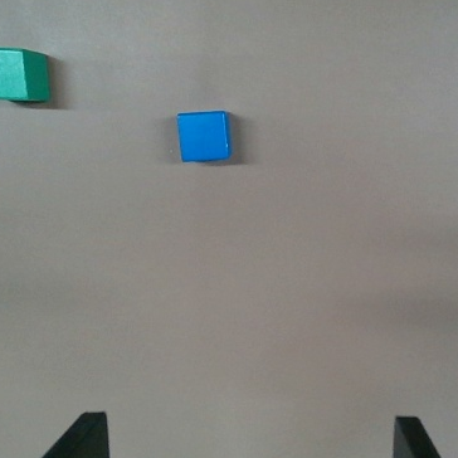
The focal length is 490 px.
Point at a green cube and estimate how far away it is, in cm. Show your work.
Position in the image: (13, 74)
Edges: (12, 48), (12, 100)
Span in pixels = 100 - 48 = 52 px
Physical span ≈ 5.0 cm
Depth = focal length × physical span / span in pixels = 490 × 5.0 / 52 = 47.1 cm
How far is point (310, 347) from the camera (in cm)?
62.8
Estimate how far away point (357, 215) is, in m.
0.582
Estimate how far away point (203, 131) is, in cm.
51.3
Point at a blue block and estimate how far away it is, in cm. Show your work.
Position in the image: (205, 141)
Edges: (179, 138), (230, 135)
Span in pixels = √((230 - 179)² + (138 - 135)²) = 51 px
Physical span ≈ 5.4 cm
Depth = focal length × physical span / span in pixels = 490 × 5.4 / 51 = 51.9 cm
